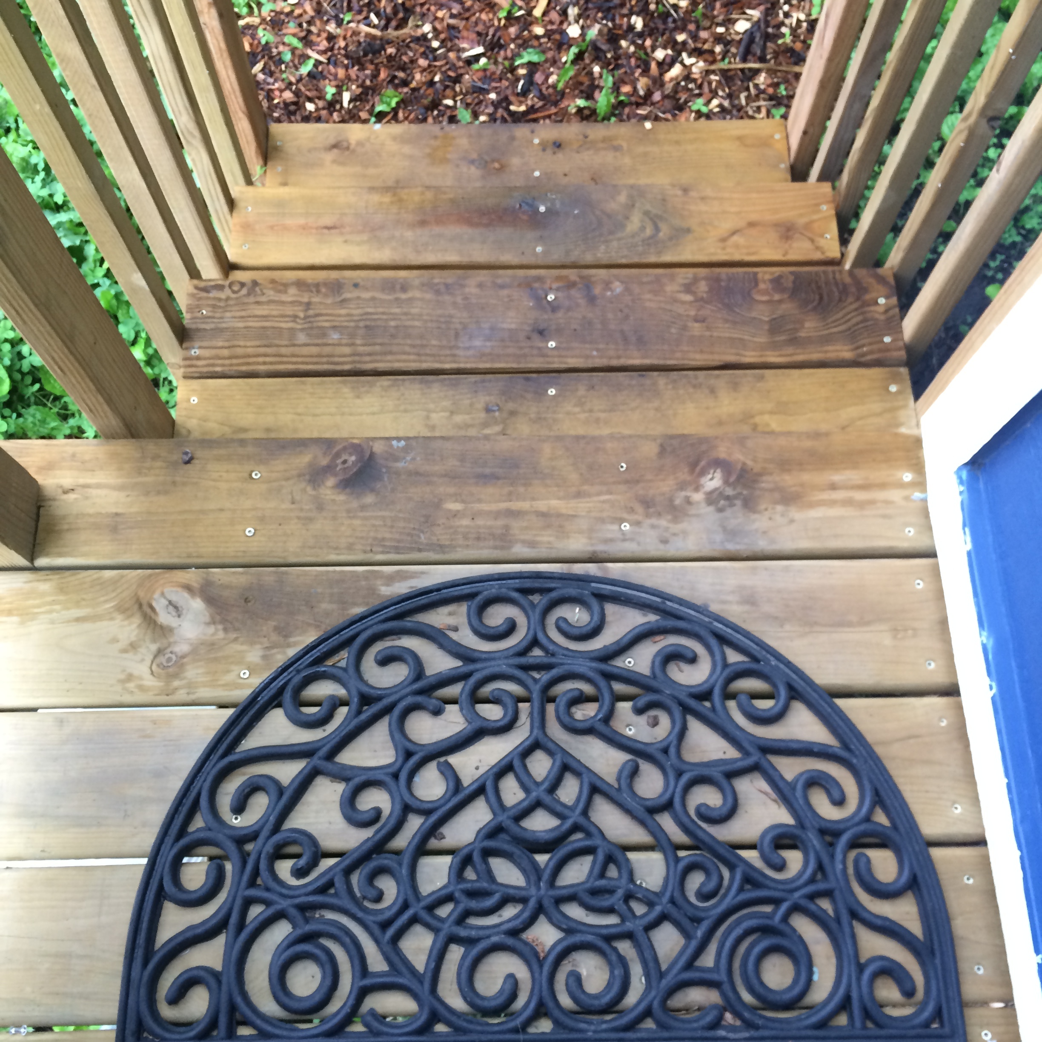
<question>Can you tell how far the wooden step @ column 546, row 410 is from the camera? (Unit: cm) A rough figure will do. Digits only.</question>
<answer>169</answer>
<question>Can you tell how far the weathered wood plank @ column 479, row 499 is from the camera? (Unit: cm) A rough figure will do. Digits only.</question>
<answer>162</answer>
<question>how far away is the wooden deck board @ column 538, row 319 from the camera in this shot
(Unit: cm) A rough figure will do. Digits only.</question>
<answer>175</answer>
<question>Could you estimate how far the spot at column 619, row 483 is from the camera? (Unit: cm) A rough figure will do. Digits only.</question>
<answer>162</answer>
